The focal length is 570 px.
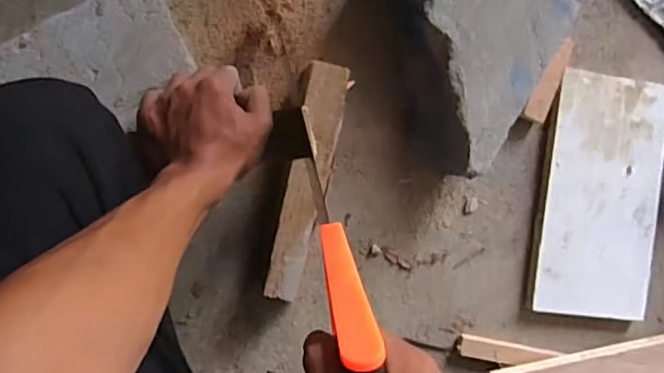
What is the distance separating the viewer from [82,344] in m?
0.24

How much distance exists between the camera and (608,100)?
665mm

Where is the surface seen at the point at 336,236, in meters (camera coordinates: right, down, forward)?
(0.002, 0.029, 0.351)

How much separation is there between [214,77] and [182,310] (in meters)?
0.27

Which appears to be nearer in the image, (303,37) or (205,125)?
(205,125)

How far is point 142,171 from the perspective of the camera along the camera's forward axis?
1.474 ft

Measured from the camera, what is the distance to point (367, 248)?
638 millimetres

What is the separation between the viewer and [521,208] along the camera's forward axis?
671mm

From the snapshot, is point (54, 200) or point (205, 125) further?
point (205, 125)

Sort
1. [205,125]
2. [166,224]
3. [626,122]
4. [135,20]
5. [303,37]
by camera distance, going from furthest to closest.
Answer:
[626,122] → [303,37] → [135,20] → [205,125] → [166,224]

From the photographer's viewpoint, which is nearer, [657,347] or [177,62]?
[177,62]

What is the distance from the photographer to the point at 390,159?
2.086 ft

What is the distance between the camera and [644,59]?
0.69 meters

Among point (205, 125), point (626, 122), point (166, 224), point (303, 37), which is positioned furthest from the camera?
point (626, 122)

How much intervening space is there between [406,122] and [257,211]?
18.8 centimetres

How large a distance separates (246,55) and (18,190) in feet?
1.03

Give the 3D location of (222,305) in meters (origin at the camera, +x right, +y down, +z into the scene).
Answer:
(-0.118, 0.126, 0.615)

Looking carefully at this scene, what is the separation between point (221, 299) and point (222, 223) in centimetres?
8.2

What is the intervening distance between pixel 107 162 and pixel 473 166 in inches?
13.93

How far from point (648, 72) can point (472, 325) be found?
0.36m

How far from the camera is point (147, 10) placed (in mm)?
502

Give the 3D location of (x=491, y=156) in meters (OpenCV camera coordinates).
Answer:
(0.156, -0.031, 0.580)

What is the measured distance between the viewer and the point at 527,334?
0.69 metres
